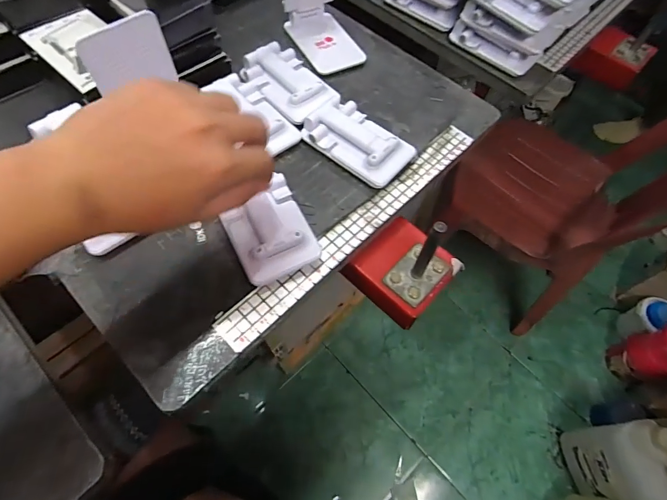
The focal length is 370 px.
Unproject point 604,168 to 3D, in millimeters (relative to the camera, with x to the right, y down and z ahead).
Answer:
(690, -208, 921)

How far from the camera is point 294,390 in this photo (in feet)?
3.539

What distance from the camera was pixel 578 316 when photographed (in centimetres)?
117.5

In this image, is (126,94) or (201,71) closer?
(126,94)

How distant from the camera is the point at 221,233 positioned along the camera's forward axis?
0.342 m

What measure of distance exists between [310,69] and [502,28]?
238mm

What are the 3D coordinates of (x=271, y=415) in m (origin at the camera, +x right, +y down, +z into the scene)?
(-0.173, 0.466, 1.058)

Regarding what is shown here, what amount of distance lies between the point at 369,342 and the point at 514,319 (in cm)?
45.5

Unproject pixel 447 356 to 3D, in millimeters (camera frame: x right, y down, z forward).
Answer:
(343, 320, 1112)

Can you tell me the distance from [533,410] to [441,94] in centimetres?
98.3

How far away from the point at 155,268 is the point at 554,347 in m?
1.193

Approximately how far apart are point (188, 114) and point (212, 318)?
159 mm

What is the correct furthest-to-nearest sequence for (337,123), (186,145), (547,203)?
(547,203) > (337,123) > (186,145)

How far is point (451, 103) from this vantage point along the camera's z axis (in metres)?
0.432

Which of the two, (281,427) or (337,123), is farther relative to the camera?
(281,427)

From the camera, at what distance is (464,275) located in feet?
3.903

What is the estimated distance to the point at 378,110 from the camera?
0.425 m

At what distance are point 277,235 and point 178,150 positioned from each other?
0.382ft

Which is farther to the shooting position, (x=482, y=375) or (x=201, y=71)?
(x=482, y=375)

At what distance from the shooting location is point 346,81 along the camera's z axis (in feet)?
1.459

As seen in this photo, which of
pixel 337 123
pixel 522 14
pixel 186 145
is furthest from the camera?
pixel 522 14

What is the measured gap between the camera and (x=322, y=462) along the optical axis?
1020mm

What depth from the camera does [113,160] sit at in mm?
210
